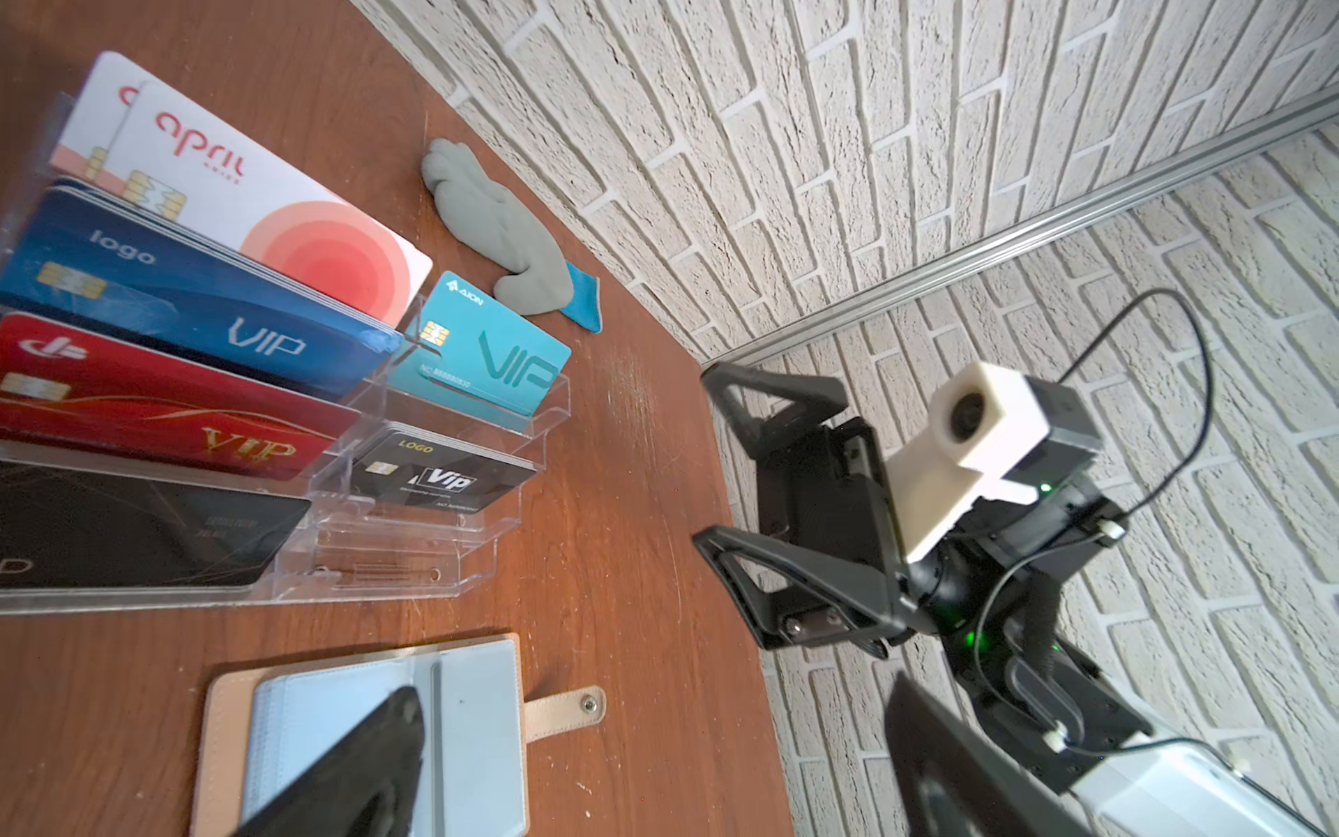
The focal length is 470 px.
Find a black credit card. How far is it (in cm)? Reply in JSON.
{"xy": [146, 547], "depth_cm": 15.8}
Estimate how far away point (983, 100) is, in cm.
53.6
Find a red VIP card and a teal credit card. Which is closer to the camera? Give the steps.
Red VIP card: at (160, 408), depth ≈ 15.0 cm
Teal credit card: at (481, 353), depth ≈ 23.5 cm
Comparison: 15.0 < 23.5
Closer: red VIP card
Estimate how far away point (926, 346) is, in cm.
77.0
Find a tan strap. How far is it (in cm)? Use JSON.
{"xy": [560, 713], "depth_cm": 31.4}
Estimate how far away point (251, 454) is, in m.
0.18
